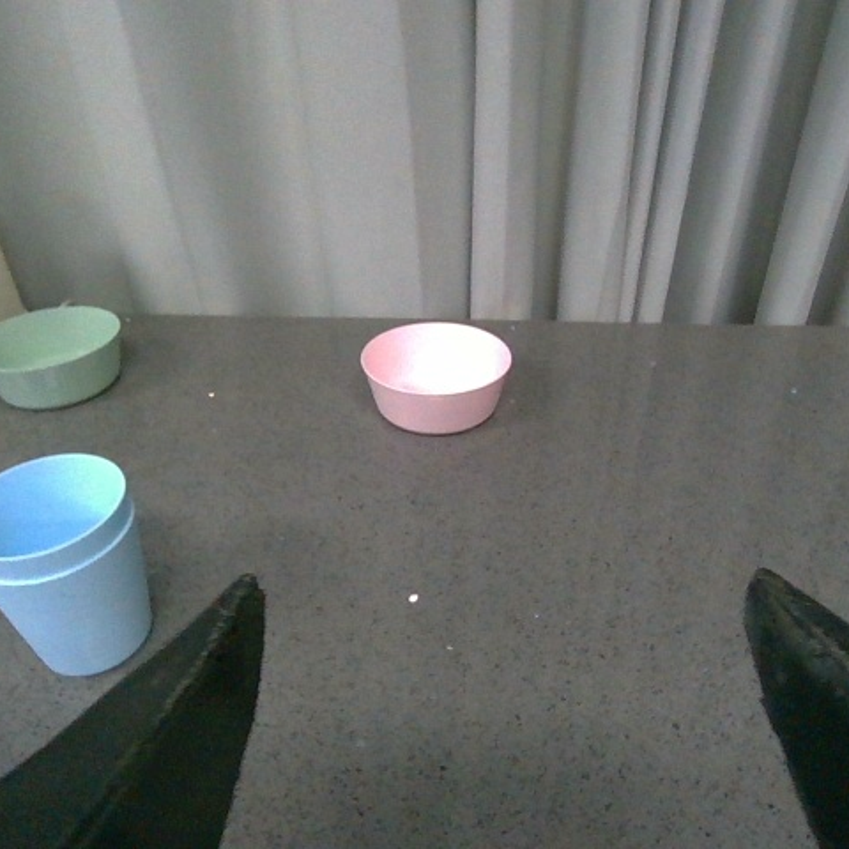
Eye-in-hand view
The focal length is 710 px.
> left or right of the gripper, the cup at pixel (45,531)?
left
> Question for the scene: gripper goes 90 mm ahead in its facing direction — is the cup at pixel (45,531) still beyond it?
yes
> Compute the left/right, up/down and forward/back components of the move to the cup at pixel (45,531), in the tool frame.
221 mm to the left / 162 mm down / 219 mm forward
